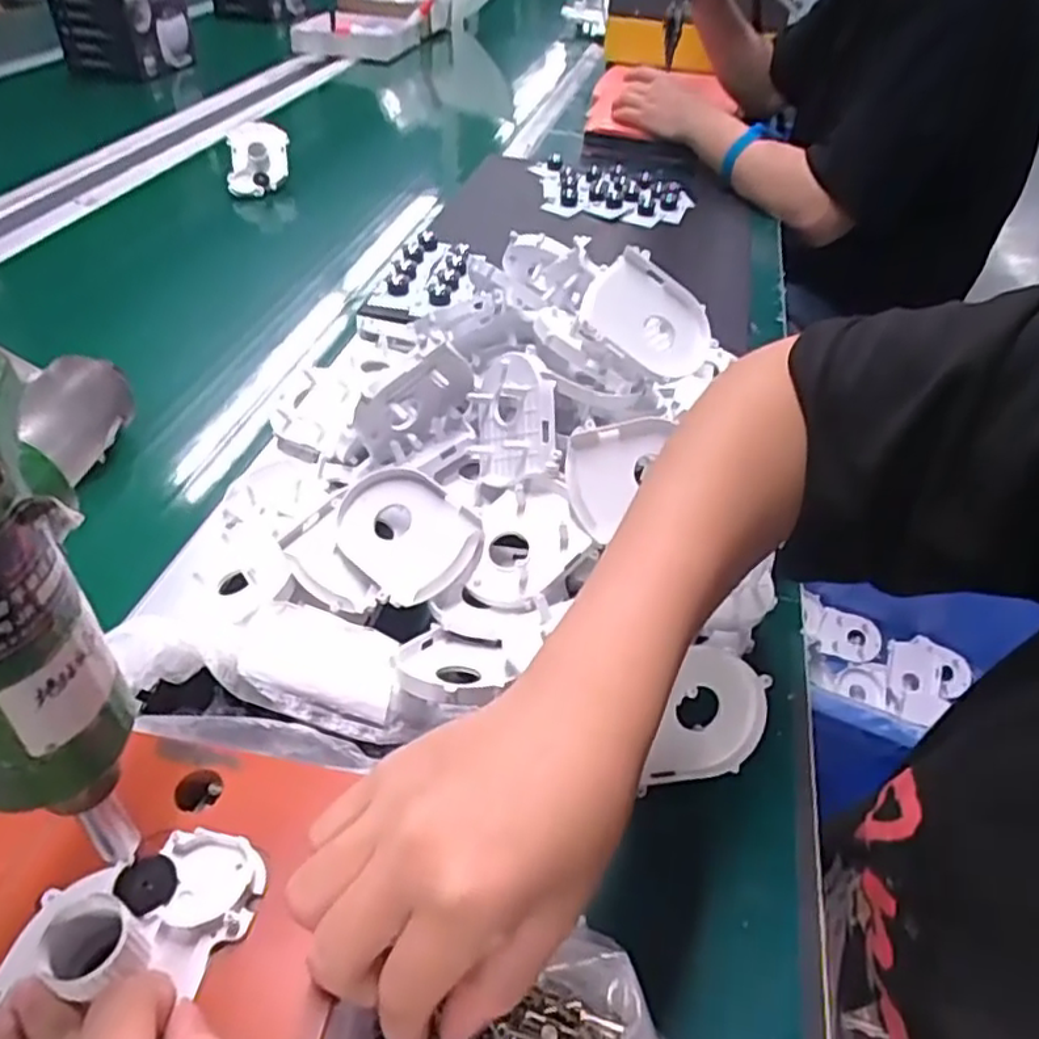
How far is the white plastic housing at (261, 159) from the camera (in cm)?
93.5
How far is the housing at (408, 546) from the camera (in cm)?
45.4
